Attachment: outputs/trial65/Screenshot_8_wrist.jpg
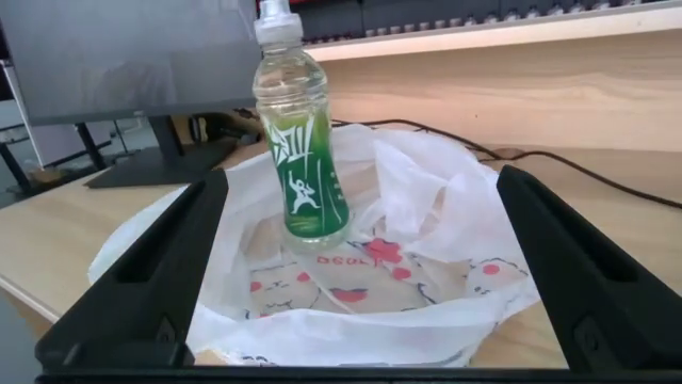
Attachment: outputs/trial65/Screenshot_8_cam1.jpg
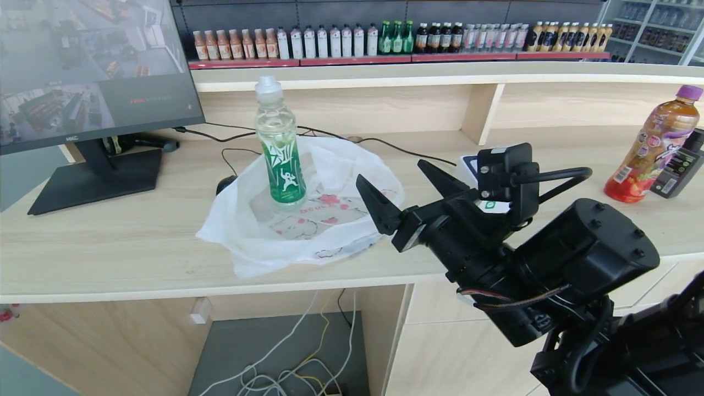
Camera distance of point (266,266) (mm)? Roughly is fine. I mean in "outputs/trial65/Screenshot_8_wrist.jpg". 348 mm
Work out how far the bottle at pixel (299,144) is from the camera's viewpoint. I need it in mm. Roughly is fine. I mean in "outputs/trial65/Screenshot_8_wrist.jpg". 312 mm
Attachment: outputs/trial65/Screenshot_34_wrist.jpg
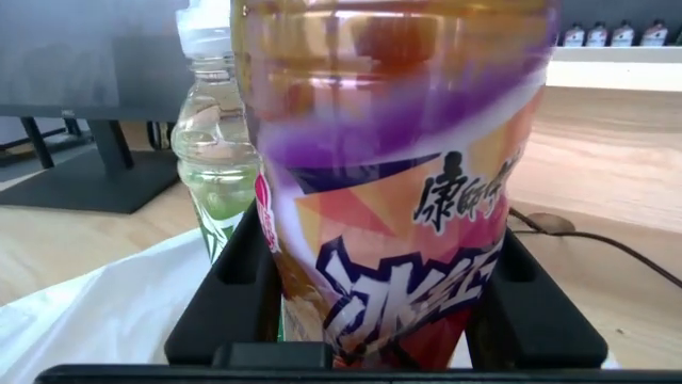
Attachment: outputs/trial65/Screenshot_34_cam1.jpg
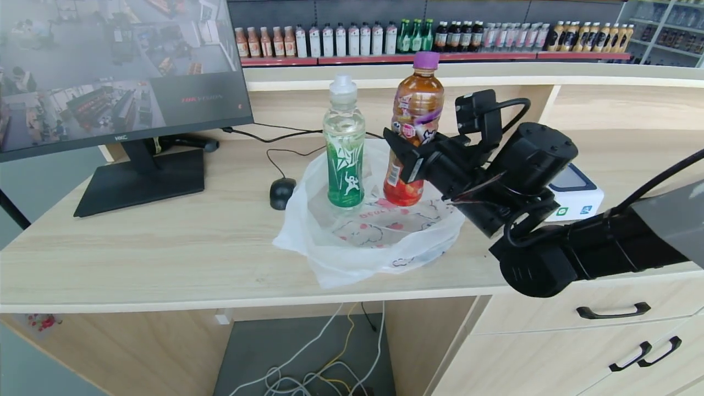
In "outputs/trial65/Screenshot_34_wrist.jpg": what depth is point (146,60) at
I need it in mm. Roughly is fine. 414 mm
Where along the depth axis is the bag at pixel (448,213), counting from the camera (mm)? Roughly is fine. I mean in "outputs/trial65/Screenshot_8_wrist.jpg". 311 mm
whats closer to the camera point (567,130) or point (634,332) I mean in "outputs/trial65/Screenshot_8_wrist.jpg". point (634,332)
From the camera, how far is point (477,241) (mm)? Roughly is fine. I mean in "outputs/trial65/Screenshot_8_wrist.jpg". 275 mm
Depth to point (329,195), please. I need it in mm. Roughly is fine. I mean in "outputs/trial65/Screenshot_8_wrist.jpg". 342 mm
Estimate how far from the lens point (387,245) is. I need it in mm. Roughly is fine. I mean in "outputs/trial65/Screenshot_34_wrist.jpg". 67 mm
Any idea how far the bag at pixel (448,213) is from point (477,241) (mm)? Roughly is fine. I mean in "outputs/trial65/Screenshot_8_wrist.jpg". 42 mm
